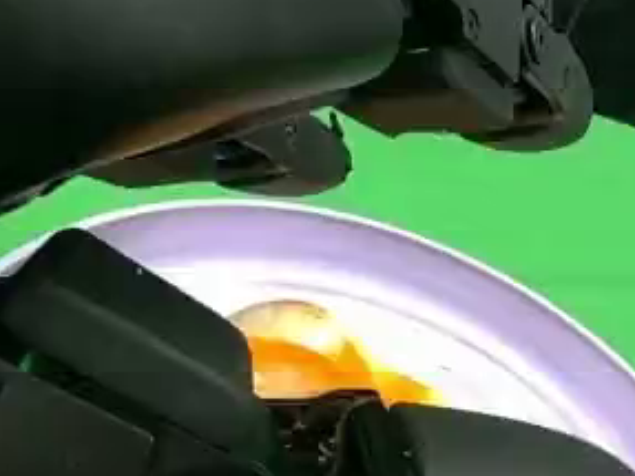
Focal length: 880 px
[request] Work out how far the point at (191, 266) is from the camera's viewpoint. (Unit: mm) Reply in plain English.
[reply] The camera sees the point at (191, 266) at a depth of 245 mm.
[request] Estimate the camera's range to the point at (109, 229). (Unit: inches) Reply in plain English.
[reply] The estimated depth of the point at (109, 229) from the camera is 9.1 in.
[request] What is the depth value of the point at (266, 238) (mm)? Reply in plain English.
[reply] The camera sees the point at (266, 238) at a depth of 255 mm.
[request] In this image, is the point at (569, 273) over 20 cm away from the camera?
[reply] yes
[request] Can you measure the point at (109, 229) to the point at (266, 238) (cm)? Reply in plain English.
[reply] The 3D distance between the point at (109, 229) and the point at (266, 238) comes to 4.6 cm.
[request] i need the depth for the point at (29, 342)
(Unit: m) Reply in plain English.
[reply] Measured from the camera, the point at (29, 342) is 0.092 m away.
